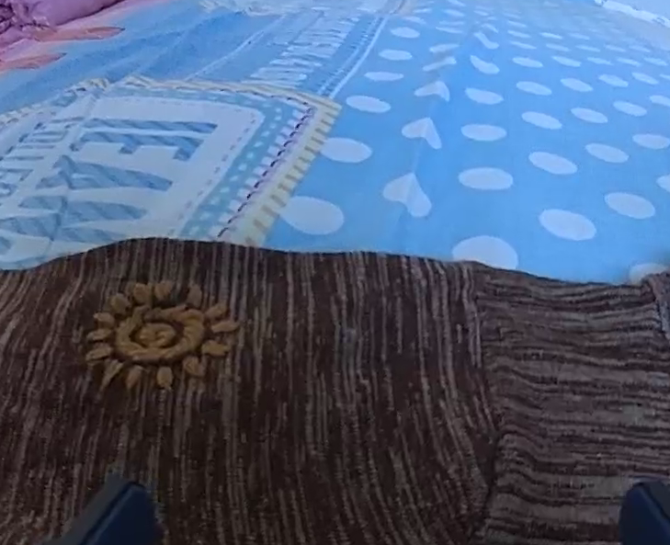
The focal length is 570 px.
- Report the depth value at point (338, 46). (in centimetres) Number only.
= 51.8
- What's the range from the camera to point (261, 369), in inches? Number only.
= 7.2
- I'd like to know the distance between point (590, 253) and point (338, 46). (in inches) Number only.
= 14.2
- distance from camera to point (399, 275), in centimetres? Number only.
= 22.2
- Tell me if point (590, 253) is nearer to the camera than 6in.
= no
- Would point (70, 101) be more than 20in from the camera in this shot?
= no
